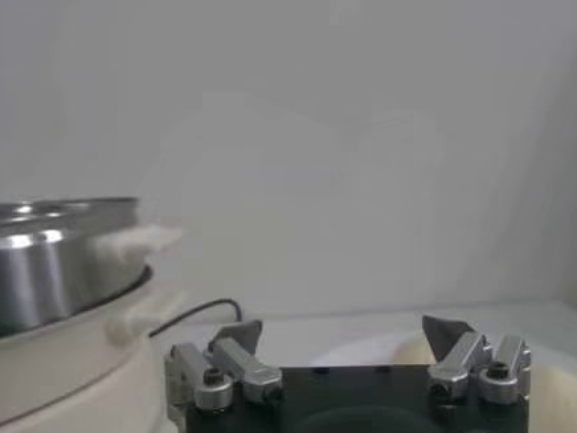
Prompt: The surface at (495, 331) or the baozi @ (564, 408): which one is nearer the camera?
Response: baozi @ (564, 408)

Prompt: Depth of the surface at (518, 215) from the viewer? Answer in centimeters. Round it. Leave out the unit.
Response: 70

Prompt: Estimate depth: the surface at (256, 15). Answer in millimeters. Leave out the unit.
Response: 644

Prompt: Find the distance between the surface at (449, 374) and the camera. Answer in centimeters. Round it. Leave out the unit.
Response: 14

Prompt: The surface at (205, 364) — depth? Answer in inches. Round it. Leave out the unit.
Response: 6

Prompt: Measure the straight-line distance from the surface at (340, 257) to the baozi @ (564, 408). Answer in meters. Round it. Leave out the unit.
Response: 0.40

